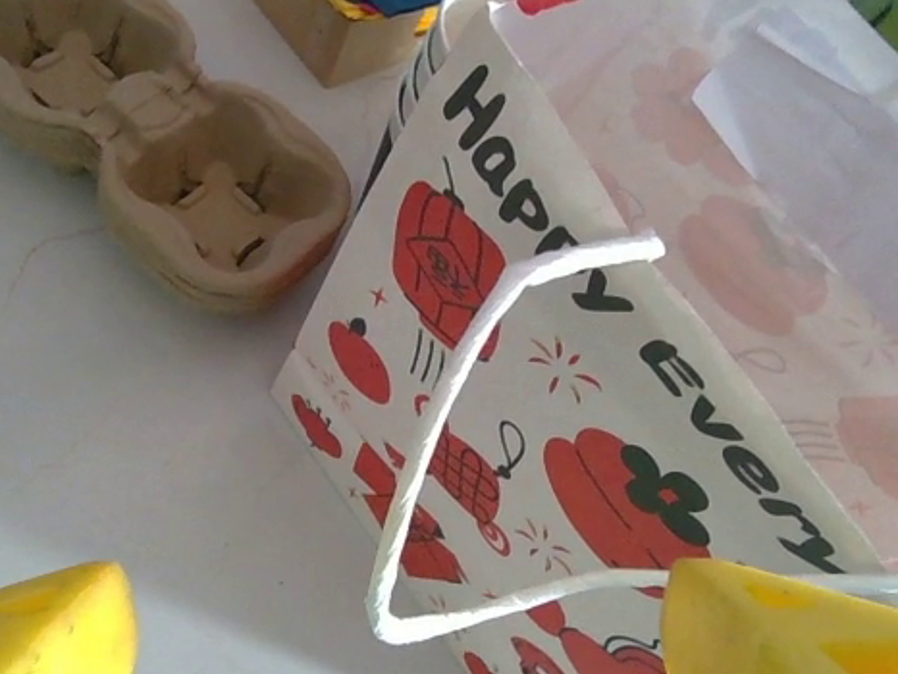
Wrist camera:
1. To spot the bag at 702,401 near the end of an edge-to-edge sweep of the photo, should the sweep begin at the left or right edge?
left
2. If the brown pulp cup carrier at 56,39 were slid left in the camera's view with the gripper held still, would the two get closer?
no
